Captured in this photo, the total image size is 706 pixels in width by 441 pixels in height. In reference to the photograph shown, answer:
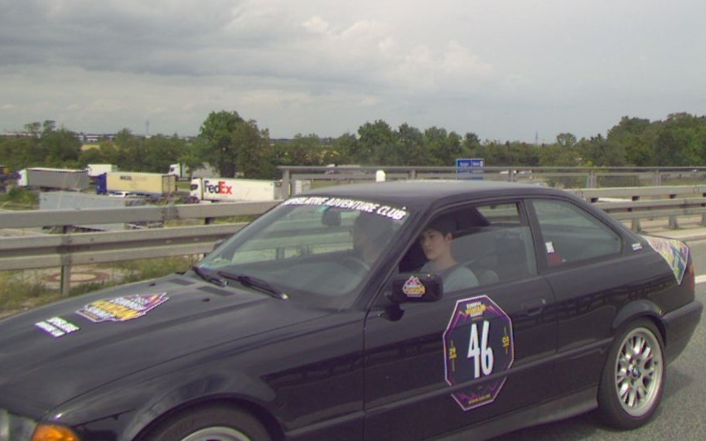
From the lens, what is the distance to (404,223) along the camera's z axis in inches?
195

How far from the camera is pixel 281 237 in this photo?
15.6 feet

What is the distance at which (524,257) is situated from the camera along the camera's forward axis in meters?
5.19

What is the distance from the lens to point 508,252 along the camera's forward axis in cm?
542

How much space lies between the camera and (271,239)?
4.68 meters

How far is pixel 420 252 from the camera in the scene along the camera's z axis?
491 cm

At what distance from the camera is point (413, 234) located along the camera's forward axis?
5480 millimetres
